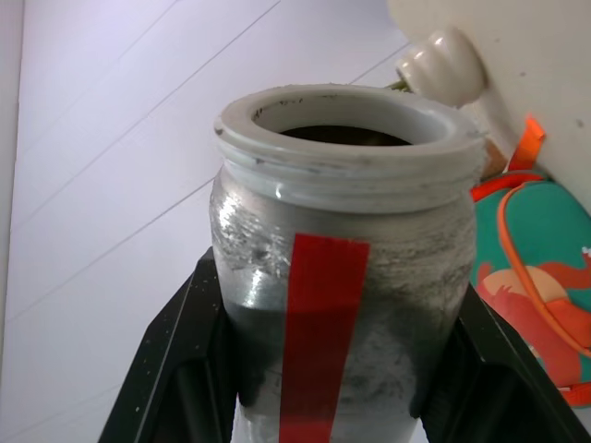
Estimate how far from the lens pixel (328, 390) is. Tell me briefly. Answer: Approximately 6.2 cm.
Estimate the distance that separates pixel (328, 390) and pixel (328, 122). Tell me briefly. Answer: Approximately 4.9 cm.
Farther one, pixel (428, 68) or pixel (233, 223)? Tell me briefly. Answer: Pixel (428, 68), I'd say.
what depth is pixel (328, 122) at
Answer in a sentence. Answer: I'd estimate 7.0 cm.
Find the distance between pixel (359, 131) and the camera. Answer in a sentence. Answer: It's about 7.1 cm away.
